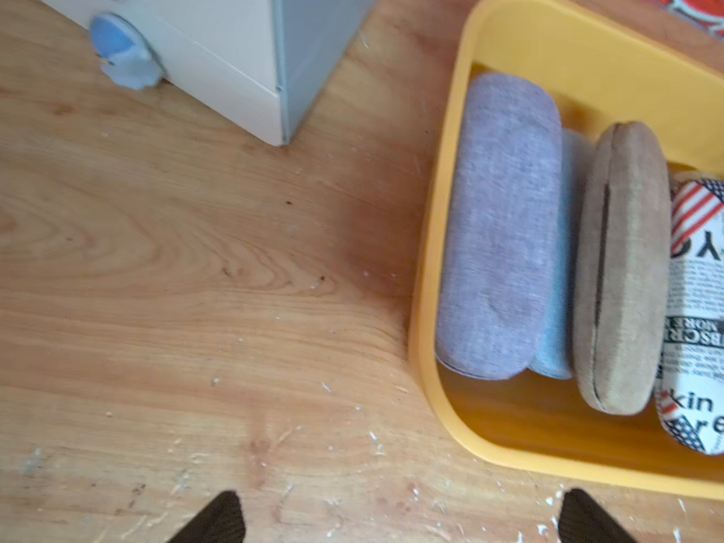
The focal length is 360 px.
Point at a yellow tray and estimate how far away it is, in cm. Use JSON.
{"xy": [686, 97], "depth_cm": 25.0}
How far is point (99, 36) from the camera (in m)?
0.176
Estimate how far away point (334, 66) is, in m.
0.249
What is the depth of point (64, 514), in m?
0.179
